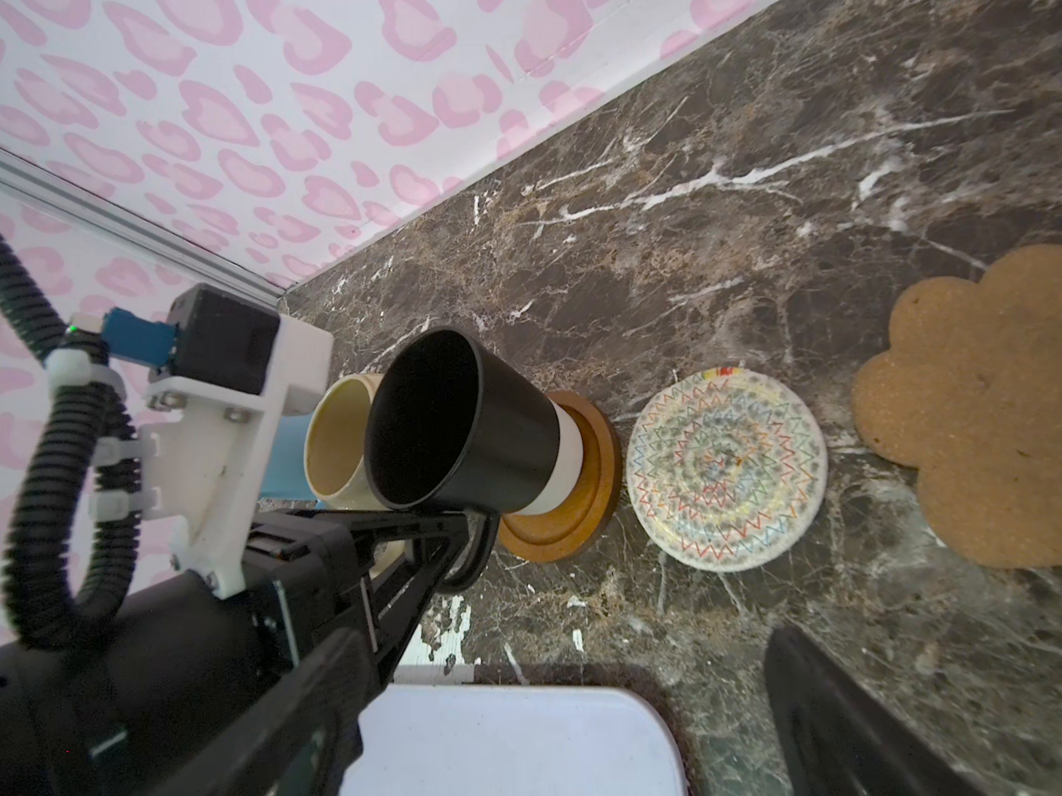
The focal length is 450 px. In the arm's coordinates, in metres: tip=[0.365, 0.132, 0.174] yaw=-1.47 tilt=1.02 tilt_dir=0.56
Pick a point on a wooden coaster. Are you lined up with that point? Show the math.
Wooden coaster: at (1031, 391)
Where the gripper would land if lowered vertically: (757, 621)
Gap right in the image ≈ 0.122 m
Gap up in the image ≈ 0.080 m
Image right, in the arm's axes = (cos(yaw), sin(yaw)) = (cos(-1.47), sin(-1.47)) = (0.101, -0.995)
Image up, in the arm's axes = (-sin(yaw), cos(yaw)) = (0.995, 0.101)
Move = gap right × image right + gap up × image up = 0.122 × (0.101, -0.995) + 0.080 × (0.995, 0.101) = (0.092, -0.113) m
Target = tip + move = (0.365, 0.132) + (0.092, -0.113) = (0.457, 0.019) m
Length of the move = √(0.092² + (-0.113)²) = 0.146 m
Lined up (within 0.02 m)? 0.146 ≥ 0.02, so no
